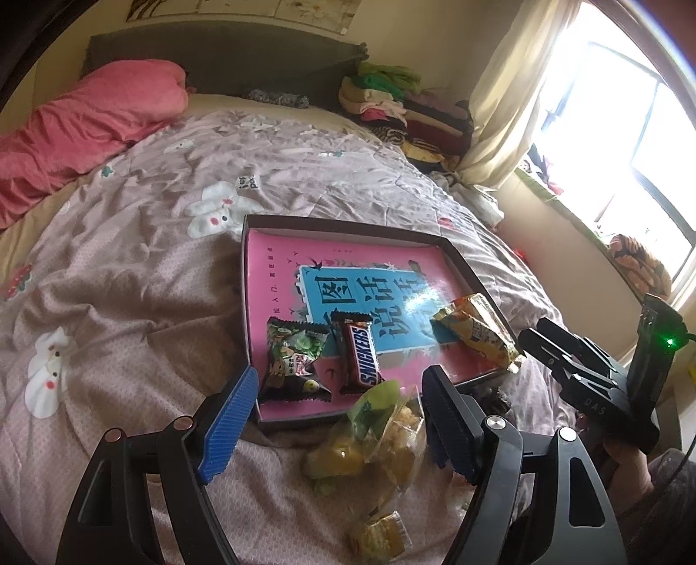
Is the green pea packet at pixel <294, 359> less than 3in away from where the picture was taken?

no

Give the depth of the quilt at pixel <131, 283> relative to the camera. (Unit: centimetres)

17.6

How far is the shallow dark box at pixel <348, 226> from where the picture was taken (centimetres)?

33.7

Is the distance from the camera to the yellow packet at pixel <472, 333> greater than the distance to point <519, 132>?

no

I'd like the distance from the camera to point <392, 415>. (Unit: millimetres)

159

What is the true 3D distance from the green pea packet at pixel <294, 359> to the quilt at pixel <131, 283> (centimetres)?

15.6

